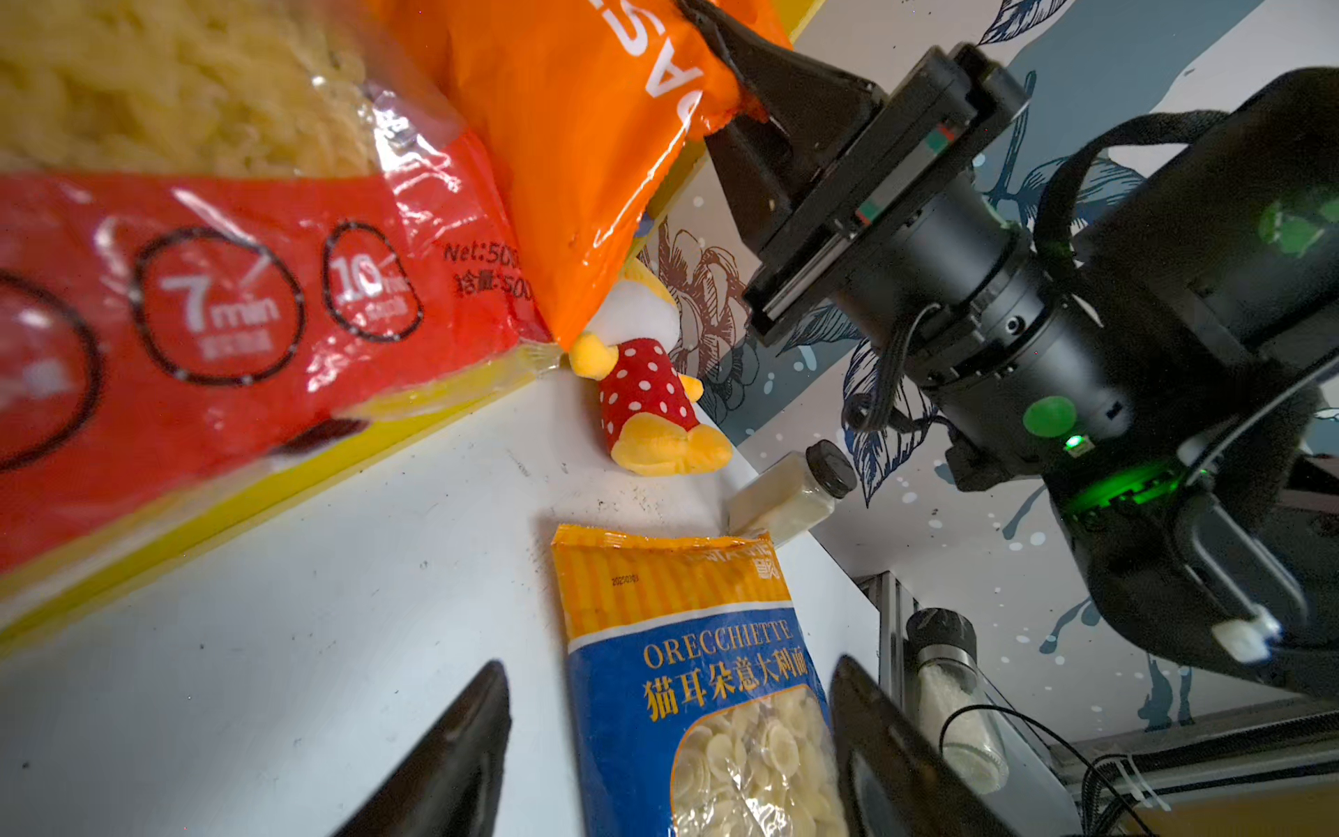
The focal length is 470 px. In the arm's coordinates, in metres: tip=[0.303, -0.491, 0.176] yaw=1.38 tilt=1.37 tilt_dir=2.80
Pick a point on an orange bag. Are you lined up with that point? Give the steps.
Orange bag: at (583, 85)
Spot straight below the gripper: (404, 828)
Error right in the image ≈ -0.064 m, after correcting for the viewing angle (in raw pixels, the point is right of the landing spot)
Error up in the image ≈ 0.105 m
Image right, in the arm's axes = (cos(yaw), sin(yaw)) = (cos(1.38), sin(1.38)) = (0.190, 0.982)
Image up, in the arm's axes = (-sin(yaw), cos(yaw)) = (-0.982, 0.190)
Move = error right × image right + error up × image up = -0.064 × (0.190, 0.982) + 0.105 × (-0.982, 0.190) = (-0.115, -0.043) m
Goal = tip + move = (0.303, -0.491) + (-0.115, -0.043) = (0.188, -0.534) m
Distance to move = √((-0.115)² + (-0.043)²) = 0.123 m
Lined up (within 0.02 m)? 0.123 ≥ 0.02, so no
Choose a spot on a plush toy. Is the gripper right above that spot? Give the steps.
Plush toy: at (657, 440)
Spot straight below the gripper: (404, 828)
Error right in the image ≈ 0.069 m
Error up in the image ≈ 0.182 m
Image right, in the arm's axes = (cos(yaw), sin(yaw)) = (cos(1.38), sin(1.38)) = (0.190, 0.982)
Image up, in the arm's axes = (-sin(yaw), cos(yaw)) = (-0.982, 0.190)
Move = error right × image right + error up × image up = 0.069 × (0.190, 0.982) + 0.182 × (-0.982, 0.190) = (-0.166, 0.102) m
Goal = tip + move = (0.303, -0.491) + (-0.166, 0.102) = (0.137, -0.389) m
Distance to move = √((-0.166)² + 0.102²) = 0.195 m
Lined up (within 0.02 m)? 0.195 ≥ 0.02, so no
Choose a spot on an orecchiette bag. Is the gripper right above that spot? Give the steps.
Orecchiette bag: at (699, 704)
Spot straight below the gripper: (404, 828)
Error right in the image ≈ 0.114 m
Error up in the image ≈ 0.052 m
Image right, in the arm's axes = (cos(yaw), sin(yaw)) = (cos(1.38), sin(1.38)) = (0.190, 0.982)
Image up, in the arm's axes = (-sin(yaw), cos(yaw)) = (-0.982, 0.190)
Move = error right × image right + error up × image up = 0.114 × (0.190, 0.982) + 0.052 × (-0.982, 0.190) = (-0.029, 0.122) m
Goal = tip + move = (0.303, -0.491) + (-0.029, 0.122) = (0.274, -0.369) m
Distance to move = √((-0.029)² + 0.122²) = 0.125 m
Lined up (within 0.02 m)? 0.125 ≥ 0.02, so no
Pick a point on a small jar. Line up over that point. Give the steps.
Small jar: at (783, 503)
Spot straight below the gripper: (404, 828)
Error right in the image ≈ 0.188 m
Error up in the image ≈ 0.190 m
Image right, in the arm's axes = (cos(yaw), sin(yaw)) = (cos(1.38), sin(1.38)) = (0.190, 0.982)
Image up, in the arm's axes = (-sin(yaw), cos(yaw)) = (-0.982, 0.190)
Move = error right × image right + error up × image up = 0.188 × (0.190, 0.982) + 0.190 × (-0.982, 0.190) = (-0.151, 0.221) m
Goal = tip + move = (0.303, -0.491) + (-0.151, 0.221) = (0.152, -0.270) m
Distance to move = √((-0.151)² + 0.221²) = 0.268 m
Lined up before moving (within 0.02 m)? 0.268 ≥ 0.02, so no
